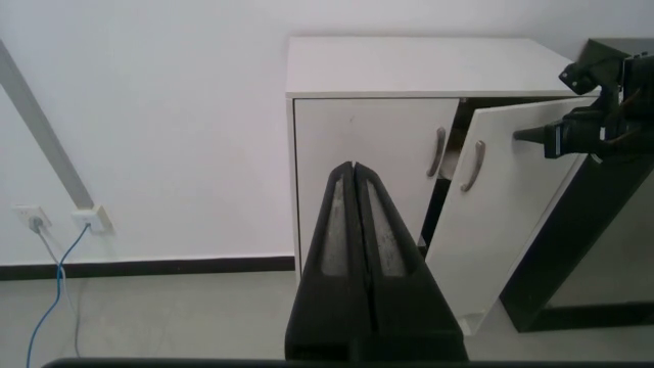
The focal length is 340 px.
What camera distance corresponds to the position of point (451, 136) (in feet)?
2.00

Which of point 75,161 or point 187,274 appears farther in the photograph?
point 187,274

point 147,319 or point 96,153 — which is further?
point 147,319

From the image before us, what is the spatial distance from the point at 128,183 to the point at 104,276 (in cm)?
45.0

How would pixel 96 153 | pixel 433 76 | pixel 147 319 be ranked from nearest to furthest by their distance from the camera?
pixel 433 76, pixel 96 153, pixel 147 319

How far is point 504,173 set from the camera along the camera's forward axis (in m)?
0.64

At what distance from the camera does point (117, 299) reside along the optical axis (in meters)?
1.11

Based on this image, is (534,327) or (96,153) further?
(534,327)

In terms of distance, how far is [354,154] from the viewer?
0.57 meters

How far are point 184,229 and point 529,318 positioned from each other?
3.620 feet

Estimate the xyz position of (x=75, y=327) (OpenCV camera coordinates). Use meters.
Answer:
(-0.795, 0.440, 1.045)

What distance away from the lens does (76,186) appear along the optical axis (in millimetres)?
907

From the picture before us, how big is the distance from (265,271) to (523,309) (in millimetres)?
848

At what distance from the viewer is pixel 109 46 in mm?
700

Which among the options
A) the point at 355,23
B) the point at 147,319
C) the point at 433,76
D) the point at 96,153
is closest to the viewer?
the point at 433,76

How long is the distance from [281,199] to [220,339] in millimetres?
480

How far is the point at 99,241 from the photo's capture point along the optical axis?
107.1 centimetres

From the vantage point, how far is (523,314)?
3.369ft

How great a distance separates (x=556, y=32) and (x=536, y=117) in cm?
35.8

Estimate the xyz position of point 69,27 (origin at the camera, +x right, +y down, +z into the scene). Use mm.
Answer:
(-522, -329, 672)

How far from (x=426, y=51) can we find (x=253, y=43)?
0.36 meters

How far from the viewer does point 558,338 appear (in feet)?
3.58

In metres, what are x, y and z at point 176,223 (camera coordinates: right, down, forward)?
(-0.471, 0.109, 1.045)
